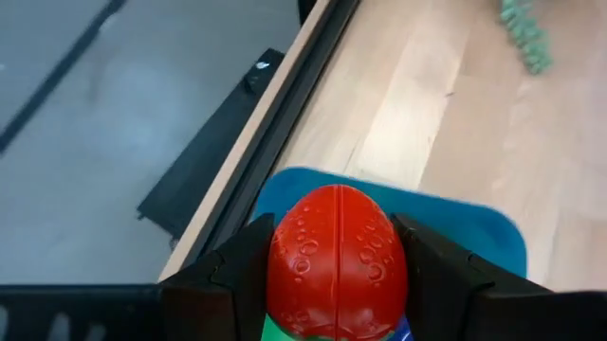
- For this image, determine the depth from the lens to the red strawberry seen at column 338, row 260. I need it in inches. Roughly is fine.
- Roughly 3 inches
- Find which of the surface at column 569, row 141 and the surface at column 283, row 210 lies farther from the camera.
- The surface at column 569, row 141
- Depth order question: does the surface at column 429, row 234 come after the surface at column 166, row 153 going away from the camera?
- Nope
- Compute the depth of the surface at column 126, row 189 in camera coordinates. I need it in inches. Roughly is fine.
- Roughly 45 inches
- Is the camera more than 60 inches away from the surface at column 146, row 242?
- Nope
